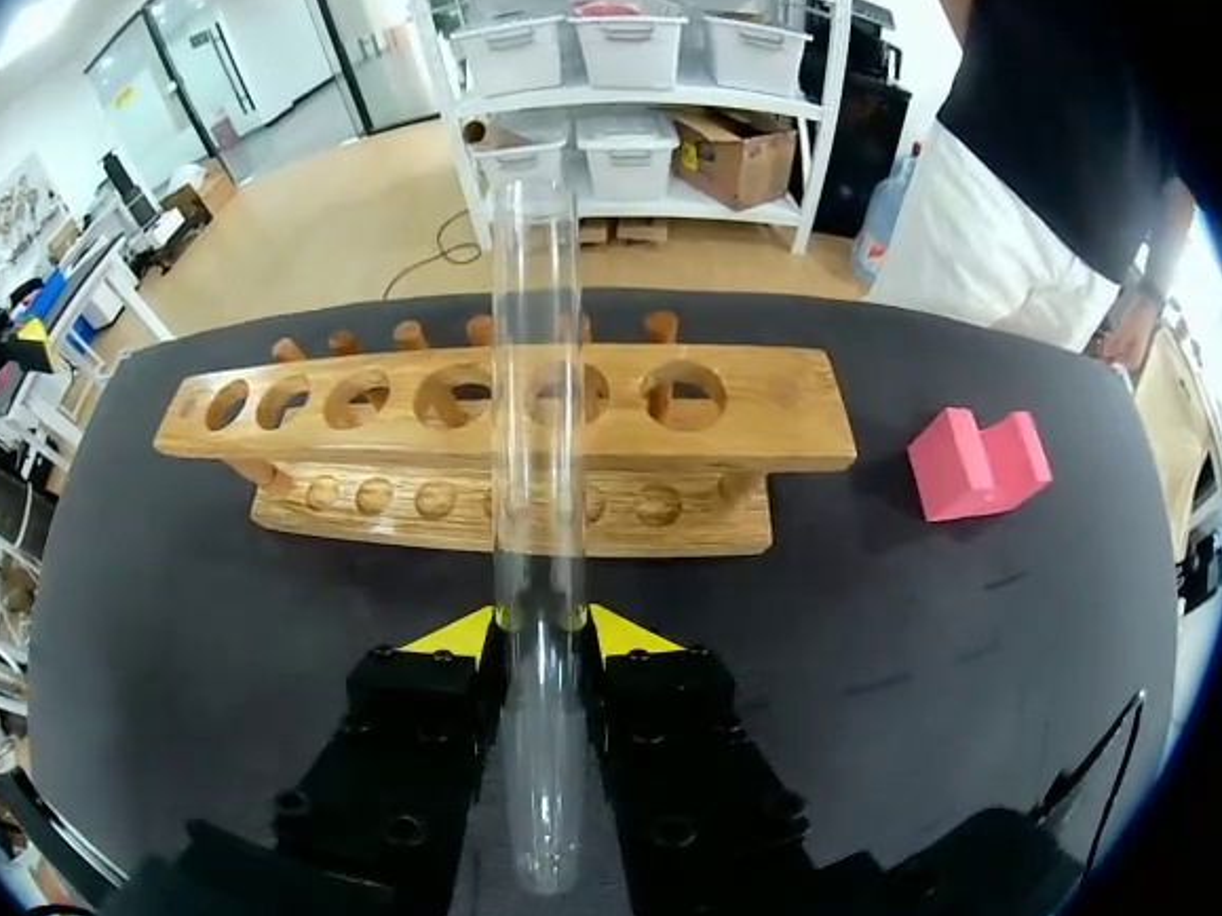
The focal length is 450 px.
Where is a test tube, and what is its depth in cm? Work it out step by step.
Position in the image: (537, 364)
Endpoints: (493, 539), (582, 537)
Size in the image = sqrt((582 - 493)**2 + (539 - 537)**2) = 89 px
Real size ~ 1.9 cm
Distance = focal length * real size / size in the image = 450 * 1.9 / 89 = 9.6 cm
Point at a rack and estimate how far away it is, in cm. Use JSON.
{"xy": [697, 89], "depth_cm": 88.1}
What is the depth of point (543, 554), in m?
0.093
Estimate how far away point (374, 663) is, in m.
0.074
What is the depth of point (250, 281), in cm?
173.7
